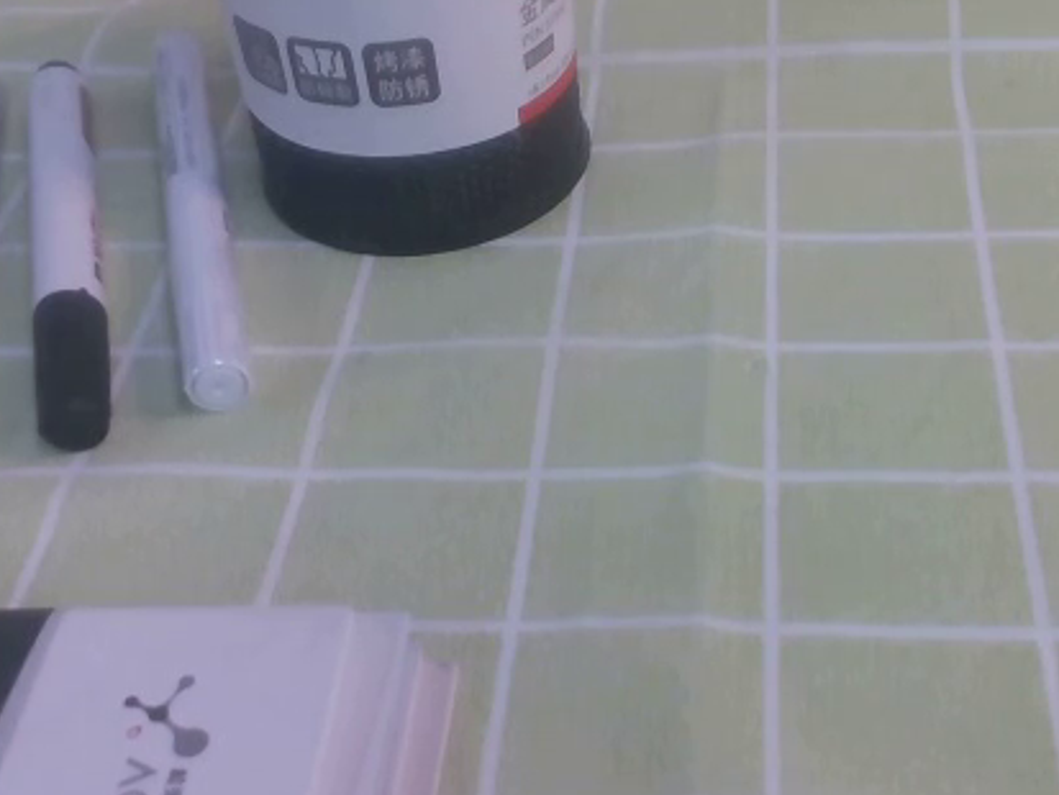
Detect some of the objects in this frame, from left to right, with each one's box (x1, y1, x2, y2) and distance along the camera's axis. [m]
1. white marker: [28, 62, 113, 451]; 0.336 m
2. white marker: [154, 33, 251, 410]; 0.342 m

